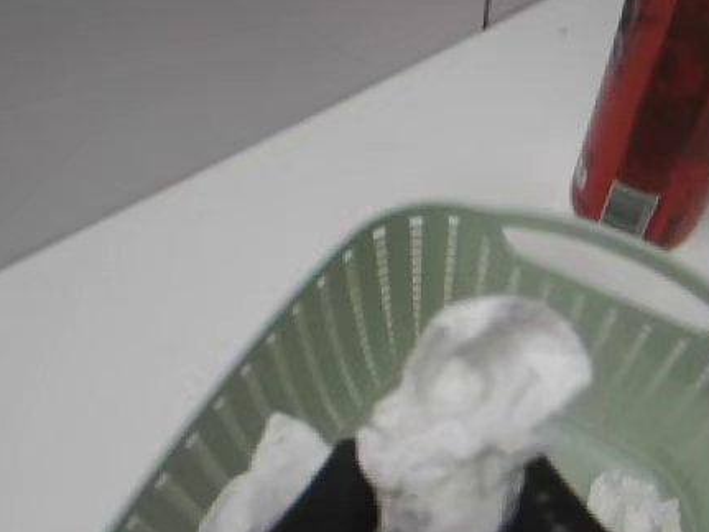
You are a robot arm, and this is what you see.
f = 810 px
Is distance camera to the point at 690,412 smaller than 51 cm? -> yes
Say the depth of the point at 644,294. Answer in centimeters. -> Estimated at 34.1 cm.
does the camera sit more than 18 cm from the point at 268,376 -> yes
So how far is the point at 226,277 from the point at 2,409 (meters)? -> The distance is about 0.096 m.
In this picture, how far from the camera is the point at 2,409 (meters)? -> Depth: 0.314 m.
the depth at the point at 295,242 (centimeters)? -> Roughly 35.8 cm.
